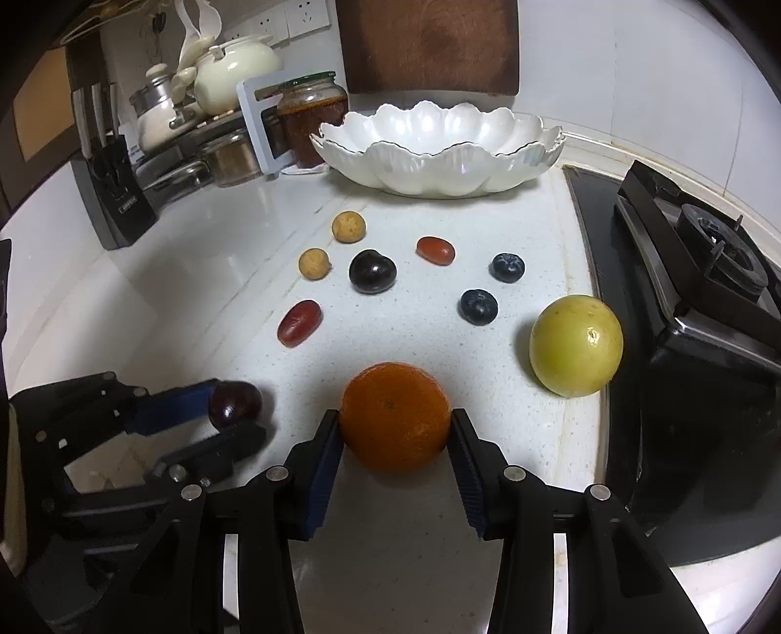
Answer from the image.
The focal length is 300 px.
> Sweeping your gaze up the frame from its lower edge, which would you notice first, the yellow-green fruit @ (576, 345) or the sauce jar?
the yellow-green fruit
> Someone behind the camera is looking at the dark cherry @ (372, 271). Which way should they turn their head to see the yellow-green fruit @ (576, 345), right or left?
right
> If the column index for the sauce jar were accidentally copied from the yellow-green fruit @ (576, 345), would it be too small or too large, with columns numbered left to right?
too large
